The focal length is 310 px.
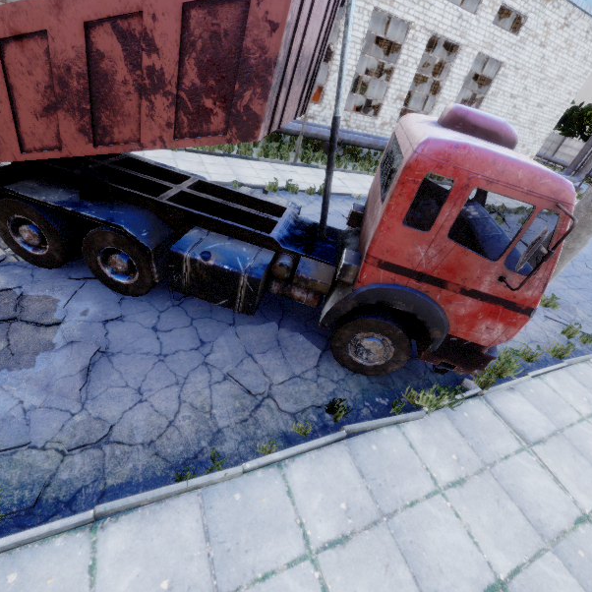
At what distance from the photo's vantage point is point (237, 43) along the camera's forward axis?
302 centimetres

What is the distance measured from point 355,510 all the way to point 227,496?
5.06 feet

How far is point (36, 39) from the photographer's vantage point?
3.35 meters

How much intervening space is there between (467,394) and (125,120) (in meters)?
6.57

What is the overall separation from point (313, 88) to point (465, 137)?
309 centimetres

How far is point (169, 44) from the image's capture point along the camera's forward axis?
3109mm

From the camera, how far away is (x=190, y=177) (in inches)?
242

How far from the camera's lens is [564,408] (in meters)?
6.11

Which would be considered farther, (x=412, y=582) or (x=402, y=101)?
(x=402, y=101)

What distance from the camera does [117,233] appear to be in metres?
4.80

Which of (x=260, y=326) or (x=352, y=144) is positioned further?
(x=352, y=144)

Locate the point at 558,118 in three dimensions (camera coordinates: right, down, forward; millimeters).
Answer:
(23485, -15919, 28132)

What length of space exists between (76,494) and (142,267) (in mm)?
3104

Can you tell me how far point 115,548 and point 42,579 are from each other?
56cm

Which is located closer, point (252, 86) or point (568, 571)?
point (252, 86)

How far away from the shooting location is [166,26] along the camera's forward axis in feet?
9.93

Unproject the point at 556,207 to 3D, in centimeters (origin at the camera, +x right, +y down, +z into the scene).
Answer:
(276, -94, 334)

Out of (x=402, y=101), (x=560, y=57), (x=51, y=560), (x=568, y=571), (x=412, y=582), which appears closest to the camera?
(x=51, y=560)

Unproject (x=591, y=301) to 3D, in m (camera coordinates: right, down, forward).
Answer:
(9.85, 0.18, 10.50)

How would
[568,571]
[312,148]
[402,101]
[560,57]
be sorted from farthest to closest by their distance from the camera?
[560,57], [402,101], [312,148], [568,571]

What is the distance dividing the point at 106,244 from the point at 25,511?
349cm

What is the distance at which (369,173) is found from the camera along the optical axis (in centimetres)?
1621

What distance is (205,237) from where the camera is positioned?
16.0 feet
